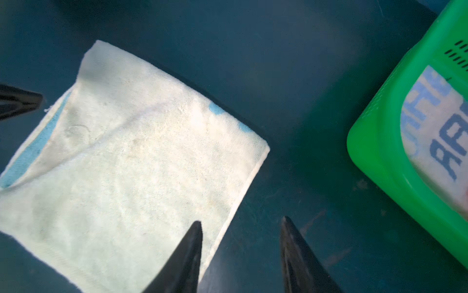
Looking through the camera, how would the towel at 135,160 have to move, left/right, up/down and forward/back, to end up at the cloth at 426,137? [cm] Positive means right and up and forward.
=> +34.9, +2.5, -0.7
Which sideways direction should the gripper take to stay clear of the green plastic basket at 420,198?
=> left
Does moving the green plastic basket at 420,198 to where the towel at 135,160 is mean moving it farther from the camera or closer to the camera?
=> farther
